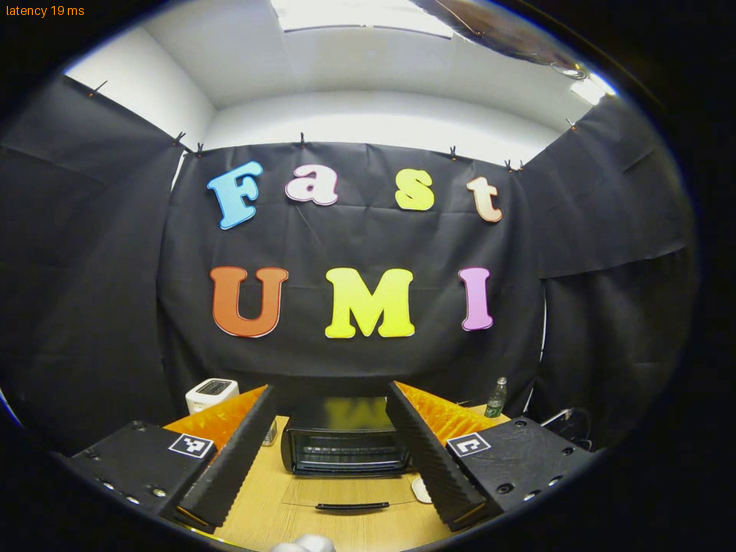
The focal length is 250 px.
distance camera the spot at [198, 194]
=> 819 millimeters.
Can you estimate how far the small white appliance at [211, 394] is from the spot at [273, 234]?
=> 664 millimeters.
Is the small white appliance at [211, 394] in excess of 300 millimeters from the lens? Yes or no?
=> Yes.
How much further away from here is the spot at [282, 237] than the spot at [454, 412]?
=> 758 millimeters.
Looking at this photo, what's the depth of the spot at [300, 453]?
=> 388 millimeters.
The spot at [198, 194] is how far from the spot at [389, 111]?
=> 1185 millimeters.
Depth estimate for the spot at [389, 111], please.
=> 1161 millimeters.
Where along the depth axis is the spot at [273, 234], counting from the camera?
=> 856 millimeters.
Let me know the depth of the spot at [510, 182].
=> 1034 millimeters.
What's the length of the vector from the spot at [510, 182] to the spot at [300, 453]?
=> 1477 millimeters.
